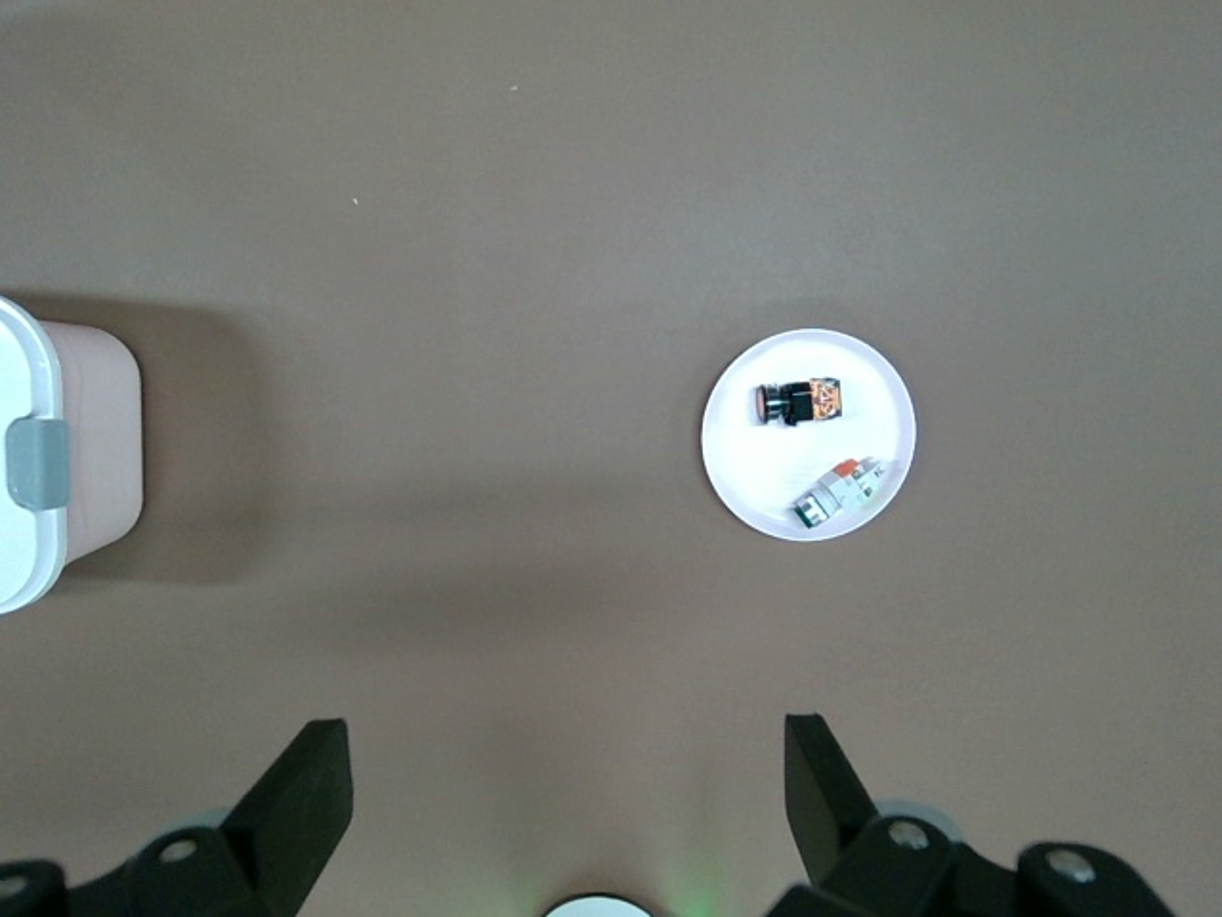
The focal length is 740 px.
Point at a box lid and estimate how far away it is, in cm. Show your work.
Pixel: (31, 386)
Opposite edges: (34, 319), (34, 600)
Size in pixels = 600 − 319 = 281 px
True size ≈ 20.4 cm
Distance from the camera = focal length × true size ÷ size in pixels = 740 × 20.4 ÷ 281 = 53.7 cm
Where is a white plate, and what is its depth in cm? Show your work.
Pixel: (760, 467)
Opposite edges: (701, 434), (915, 434)
Size in pixels = 915 − 701 = 214 px
True size ≈ 18.6 cm
Distance from the camera = focal length × true size ÷ size in pixels = 740 × 18.6 ÷ 214 = 64.3 cm
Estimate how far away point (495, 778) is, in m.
0.708
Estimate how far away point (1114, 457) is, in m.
0.650
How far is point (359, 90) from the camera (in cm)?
62.6
